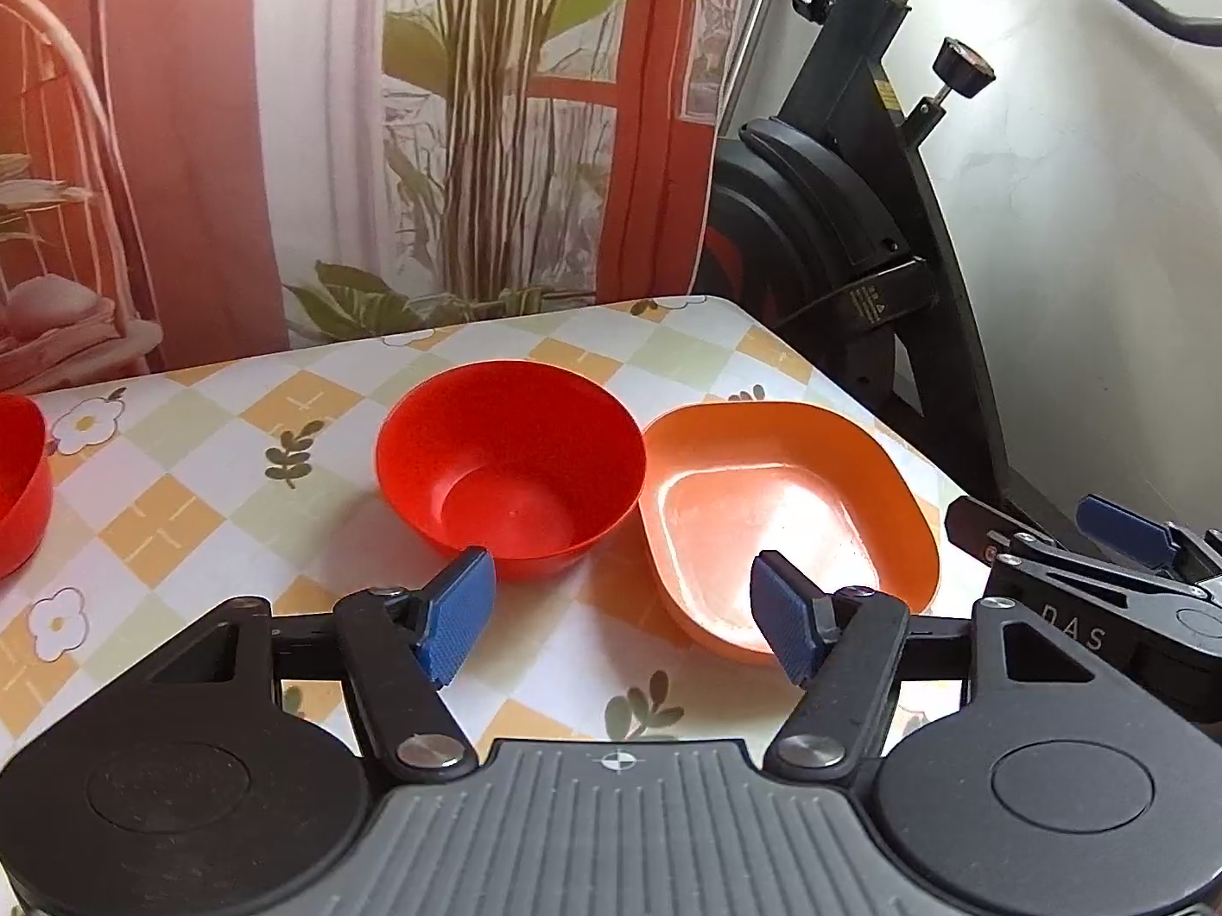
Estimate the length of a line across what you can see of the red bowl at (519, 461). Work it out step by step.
Actual size ~ 11.0 cm
Edges: (429, 379), (594, 544)
Apparent size = sqrt((594 - 429)**2 + (544 - 379)**2) = 233 px
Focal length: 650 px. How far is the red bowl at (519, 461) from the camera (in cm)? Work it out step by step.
Depth = focal length * actual size / apparent size = 650 * 11.0 / 233 = 30.7 cm
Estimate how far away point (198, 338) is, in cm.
45.9
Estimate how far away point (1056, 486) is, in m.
0.734
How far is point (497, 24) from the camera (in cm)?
41.4
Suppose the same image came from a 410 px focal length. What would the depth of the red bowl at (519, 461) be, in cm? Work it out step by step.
Depth = focal length * actual size / apparent size = 410 * 11.0 / 233 = 19.4 cm
